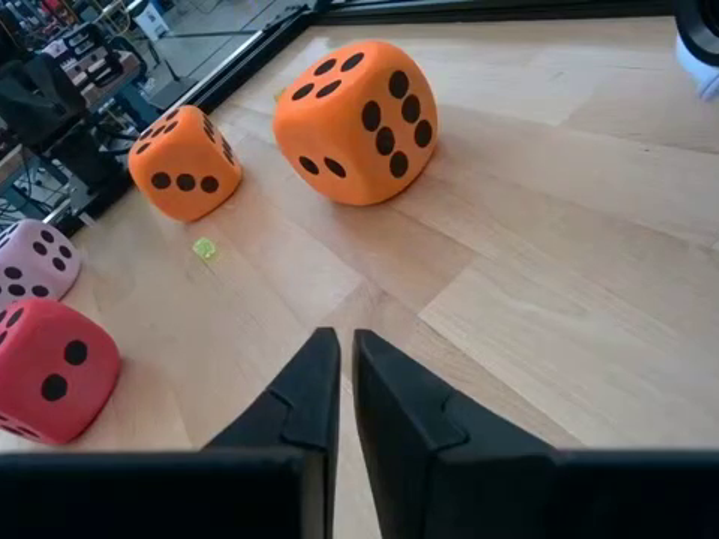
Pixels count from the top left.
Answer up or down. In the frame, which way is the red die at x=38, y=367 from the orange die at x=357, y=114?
Down.
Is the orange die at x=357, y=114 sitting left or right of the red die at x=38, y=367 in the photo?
Right.
